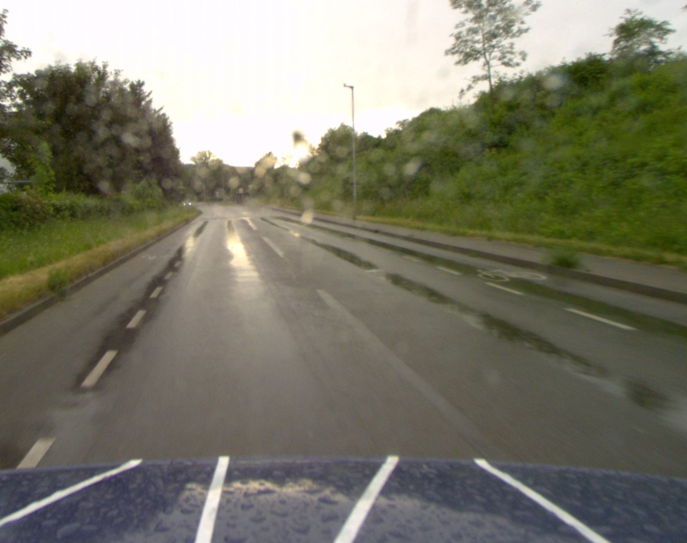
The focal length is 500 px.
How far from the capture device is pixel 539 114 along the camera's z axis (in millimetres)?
25348

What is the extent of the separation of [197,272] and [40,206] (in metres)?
9.52

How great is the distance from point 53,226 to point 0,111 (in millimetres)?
6619

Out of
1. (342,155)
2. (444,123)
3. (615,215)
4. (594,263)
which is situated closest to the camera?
(594,263)

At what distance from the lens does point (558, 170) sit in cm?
1838

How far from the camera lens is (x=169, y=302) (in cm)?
792

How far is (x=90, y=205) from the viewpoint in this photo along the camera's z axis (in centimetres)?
2348

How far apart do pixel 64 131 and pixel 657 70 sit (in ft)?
95.6

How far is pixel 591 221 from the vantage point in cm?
1432

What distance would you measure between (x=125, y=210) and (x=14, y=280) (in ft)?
83.2

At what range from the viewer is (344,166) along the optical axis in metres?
63.2

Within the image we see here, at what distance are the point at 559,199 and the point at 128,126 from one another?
81.3ft

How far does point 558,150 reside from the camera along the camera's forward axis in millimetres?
22695

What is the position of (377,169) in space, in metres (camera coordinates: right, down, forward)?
(2.01, -7.14, 35.52)

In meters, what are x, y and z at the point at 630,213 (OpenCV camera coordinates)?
(6.58, -1.51, 13.94)

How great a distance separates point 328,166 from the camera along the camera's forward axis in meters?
66.0

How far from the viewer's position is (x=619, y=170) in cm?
1587

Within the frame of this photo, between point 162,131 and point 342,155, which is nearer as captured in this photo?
point 162,131

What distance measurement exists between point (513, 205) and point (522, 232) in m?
2.61

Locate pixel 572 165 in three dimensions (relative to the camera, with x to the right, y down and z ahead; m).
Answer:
(7.00, -3.54, 17.96)

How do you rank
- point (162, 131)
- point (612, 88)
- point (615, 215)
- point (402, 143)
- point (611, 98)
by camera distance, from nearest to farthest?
point (615, 215) → point (611, 98) → point (612, 88) → point (402, 143) → point (162, 131)

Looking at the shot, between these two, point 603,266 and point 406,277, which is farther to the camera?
point 603,266

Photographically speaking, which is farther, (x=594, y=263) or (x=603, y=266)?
(x=603, y=266)
